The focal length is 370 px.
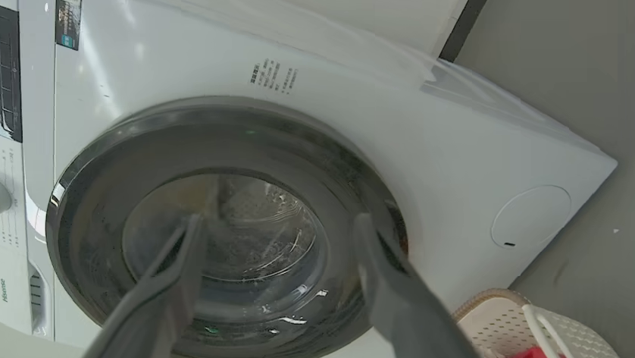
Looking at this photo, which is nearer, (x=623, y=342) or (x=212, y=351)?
(x=623, y=342)

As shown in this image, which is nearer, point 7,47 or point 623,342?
point 7,47

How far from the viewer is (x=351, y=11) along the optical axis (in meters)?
0.952

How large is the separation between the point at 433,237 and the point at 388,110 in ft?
0.691

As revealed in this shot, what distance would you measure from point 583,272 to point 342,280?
1.129 feet

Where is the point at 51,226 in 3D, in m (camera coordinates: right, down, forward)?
(-0.329, 0.057, 0.427)

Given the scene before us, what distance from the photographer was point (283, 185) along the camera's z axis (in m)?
0.455

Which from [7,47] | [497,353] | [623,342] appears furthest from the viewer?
[497,353]

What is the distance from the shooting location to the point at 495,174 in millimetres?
511

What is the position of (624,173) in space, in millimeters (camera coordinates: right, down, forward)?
(420, -7, 550)

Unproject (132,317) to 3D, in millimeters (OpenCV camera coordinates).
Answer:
(-38, 28, 72)

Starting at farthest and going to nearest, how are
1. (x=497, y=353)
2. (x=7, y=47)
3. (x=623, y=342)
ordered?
(x=497, y=353) > (x=623, y=342) > (x=7, y=47)

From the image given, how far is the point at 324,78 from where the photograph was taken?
0.418 metres

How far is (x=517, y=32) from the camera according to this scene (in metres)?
0.844

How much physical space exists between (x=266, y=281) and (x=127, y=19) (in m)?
0.438

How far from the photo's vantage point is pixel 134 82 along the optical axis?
39.5 centimetres

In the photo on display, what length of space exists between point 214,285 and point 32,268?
0.281 metres

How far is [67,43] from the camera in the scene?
0.369 m

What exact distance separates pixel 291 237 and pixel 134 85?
315 millimetres

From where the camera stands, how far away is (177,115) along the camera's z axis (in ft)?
1.225

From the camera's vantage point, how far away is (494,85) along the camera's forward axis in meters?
0.828

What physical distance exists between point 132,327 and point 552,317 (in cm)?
51.5

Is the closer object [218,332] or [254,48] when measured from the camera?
[254,48]
